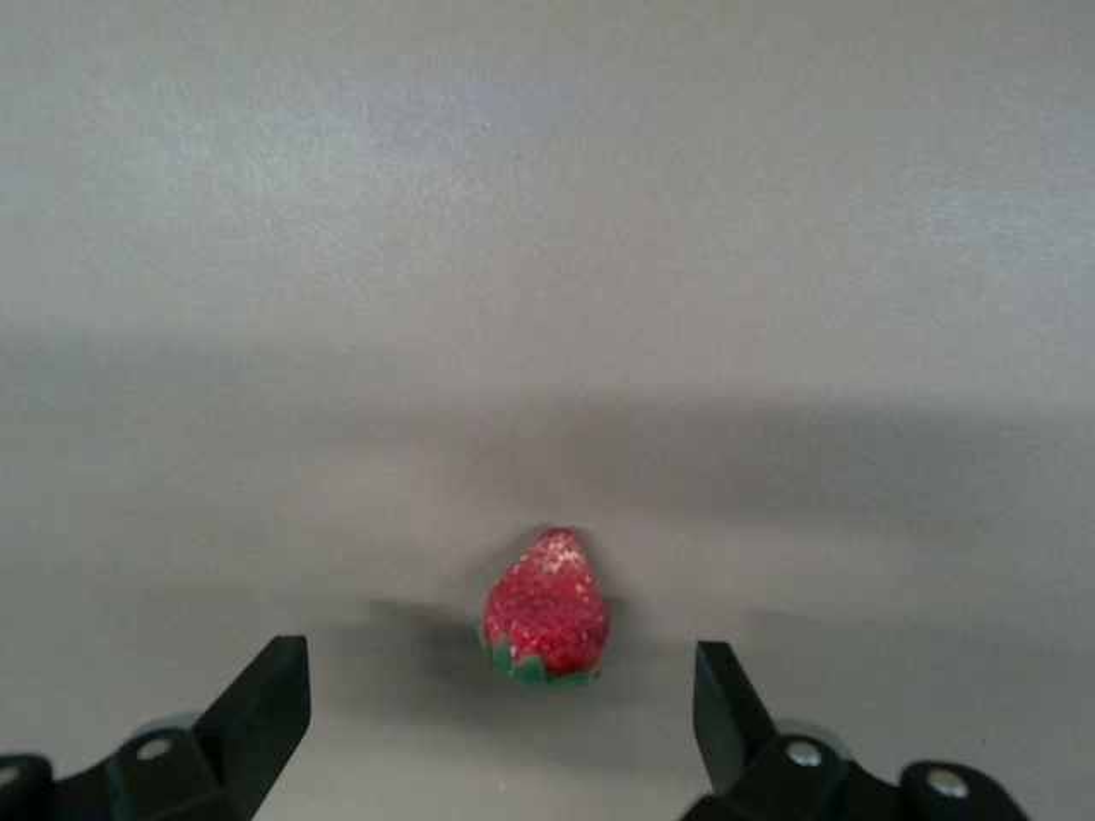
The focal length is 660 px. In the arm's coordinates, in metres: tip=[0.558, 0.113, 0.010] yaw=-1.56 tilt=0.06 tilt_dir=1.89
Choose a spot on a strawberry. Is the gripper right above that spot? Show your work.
Strawberry: at (544, 616)
Where the gripper would land: (508, 654)
Gap right in the image ~ 0.010 m
Gap up in the image ~ 0.015 m
Image right, in the arm's axes = (cos(yaw), sin(yaw)) = (cos(-1.56), sin(-1.56)) = (0.011, -1.000)
Image up, in the arm's axes = (-sin(yaw), cos(yaw)) = (1.000, 0.011)
Move = gap right * image right + gap up * image up = 0.010 * (0.011, -1.000) + 0.015 * (1.000, 0.011) = (0.015, -0.010) m
New position = tip + move = (0.558, 0.113) + (0.015, -0.010) = (0.573, 0.103) m
Length of the move = sqrt(0.015**2 + (-0.010)**2) = 0.018 m
Lined up (within 0.02 m)? 0.018 < 0.02, so yes
